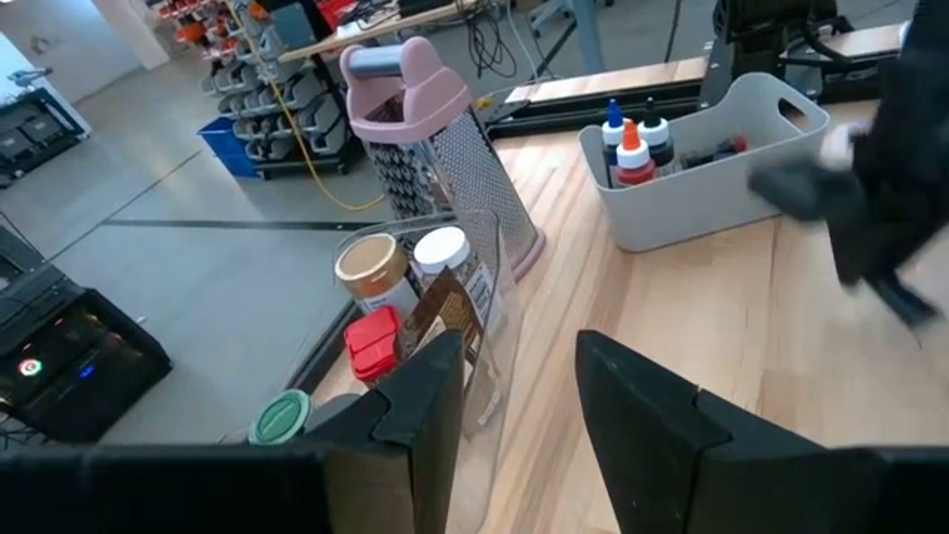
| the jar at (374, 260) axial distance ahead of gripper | 11.2in |
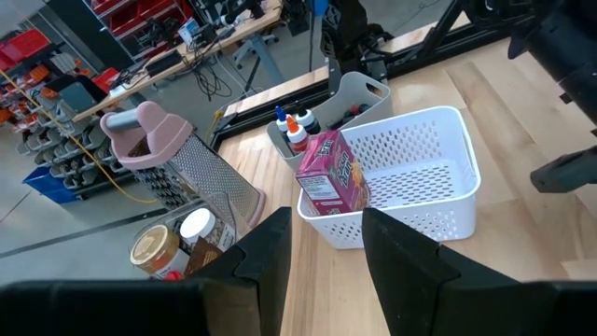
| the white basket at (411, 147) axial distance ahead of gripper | 12.2in |
